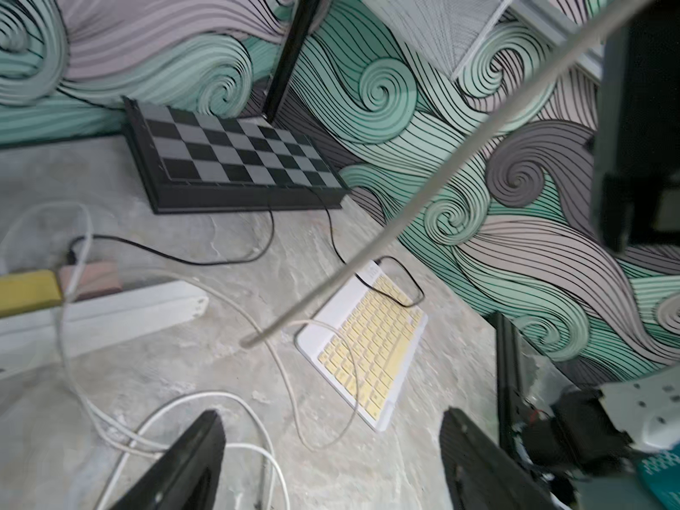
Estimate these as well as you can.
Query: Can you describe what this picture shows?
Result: A grey marbled tabletop holds a checkered board, a small white keyboard with yellow keys, a white power strip and tangled cables, in front of a wall with a swirling green, pink and grey pattern.
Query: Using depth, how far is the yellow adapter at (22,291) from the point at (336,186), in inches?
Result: The Euclidean distance from the yellow adapter at (22,291) to the point at (336,186) measures 18.0 inches.
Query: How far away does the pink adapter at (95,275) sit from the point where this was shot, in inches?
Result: The pink adapter at (95,275) has a depth from the camera of 10.0 inches.
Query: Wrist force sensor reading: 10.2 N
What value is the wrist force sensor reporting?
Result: 10.2 N
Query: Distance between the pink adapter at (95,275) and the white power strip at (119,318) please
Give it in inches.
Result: The distance from the pink adapter at (95,275) to the white power strip at (119,318) is 2.0 inches.
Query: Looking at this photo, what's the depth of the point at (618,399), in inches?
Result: By my estimate, the point at (618,399) is 14.1 inches from the camera.
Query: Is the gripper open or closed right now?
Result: The gripper is open.
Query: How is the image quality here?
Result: Somewhat soft and slightly blurry
